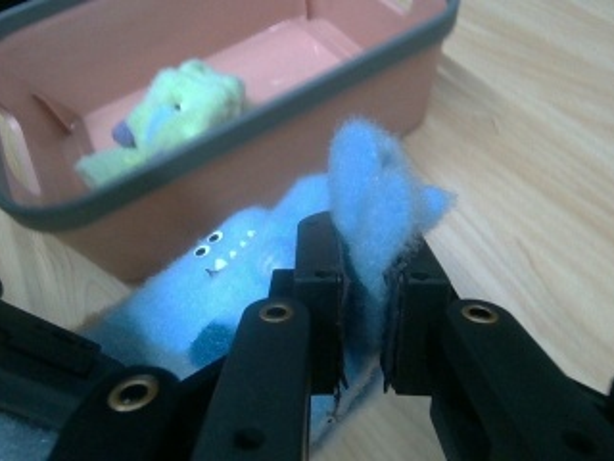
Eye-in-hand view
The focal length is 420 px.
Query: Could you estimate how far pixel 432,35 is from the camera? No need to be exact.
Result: Roughly 9 in
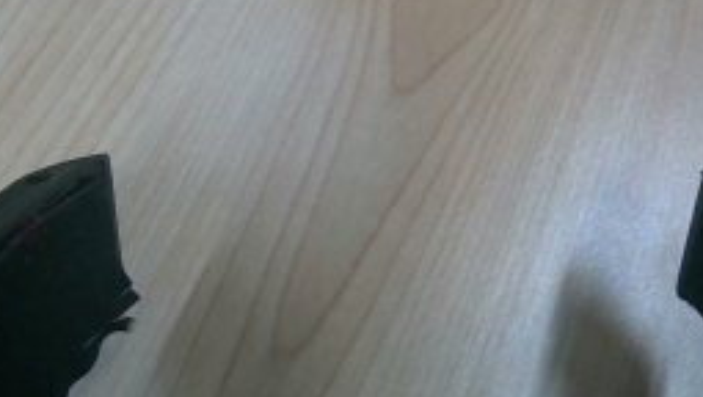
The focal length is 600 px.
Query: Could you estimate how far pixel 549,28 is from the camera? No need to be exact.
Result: Roughly 5 in
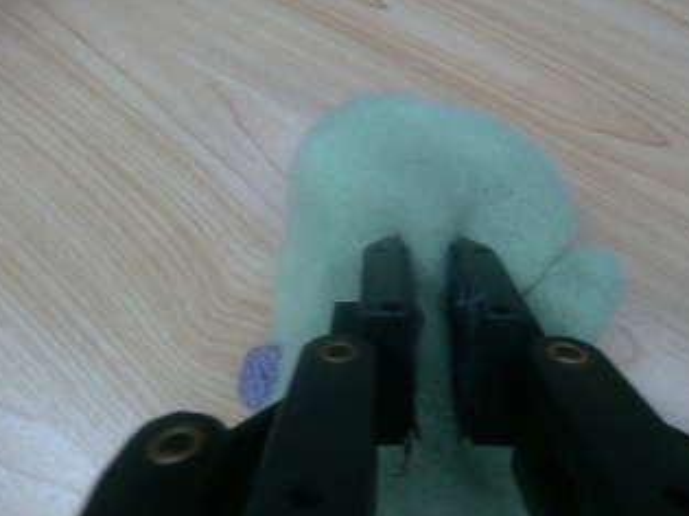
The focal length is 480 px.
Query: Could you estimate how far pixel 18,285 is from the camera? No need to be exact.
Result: Roughly 5 in
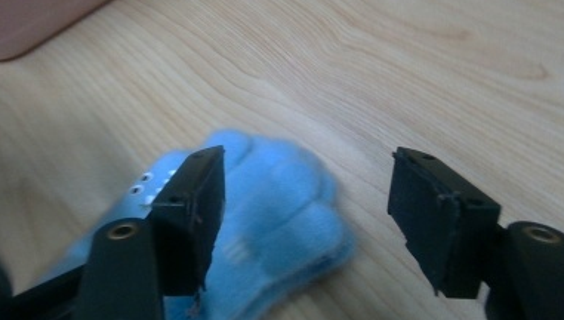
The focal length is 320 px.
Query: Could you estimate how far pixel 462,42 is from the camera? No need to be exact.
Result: Roughly 7 in
